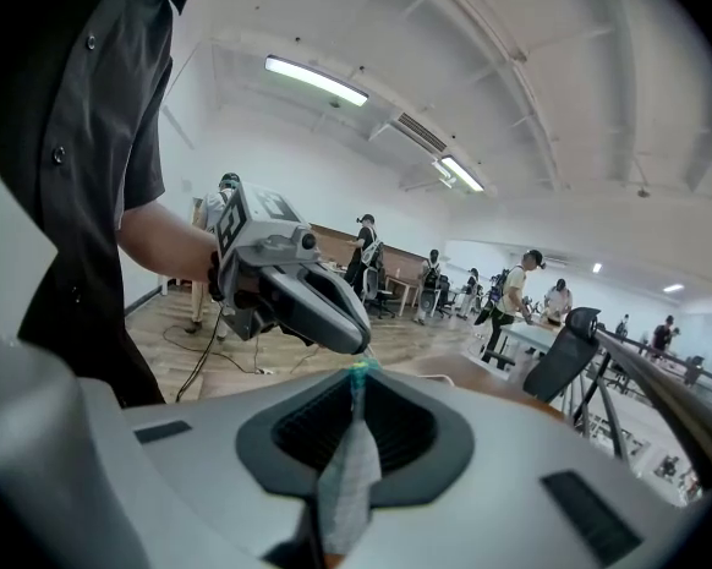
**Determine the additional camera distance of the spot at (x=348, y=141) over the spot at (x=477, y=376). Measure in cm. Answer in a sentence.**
Along the optical axis, the spot at (x=348, y=141) lies beyond the spot at (x=477, y=376) by 225 centimeters.

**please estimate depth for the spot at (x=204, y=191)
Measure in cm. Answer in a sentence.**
Relative to the camera, the spot at (x=204, y=191) sits at a depth of 230 centimeters.

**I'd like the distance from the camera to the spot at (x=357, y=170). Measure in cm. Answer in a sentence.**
Looking through the camera, the spot at (x=357, y=170) is about 324 centimeters away.

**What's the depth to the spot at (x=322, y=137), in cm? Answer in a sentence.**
Judging by eye, the spot at (x=322, y=137) is 277 centimeters from the camera.

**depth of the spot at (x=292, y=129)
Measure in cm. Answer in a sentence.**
The spot at (x=292, y=129) is at a depth of 252 centimeters.

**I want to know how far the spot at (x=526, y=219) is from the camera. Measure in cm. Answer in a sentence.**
The photo places the spot at (x=526, y=219) at a depth of 281 centimeters.

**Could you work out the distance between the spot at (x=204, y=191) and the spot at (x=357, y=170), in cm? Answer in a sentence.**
The distance separating the spot at (x=204, y=191) and the spot at (x=357, y=170) is roughly 278 centimeters.

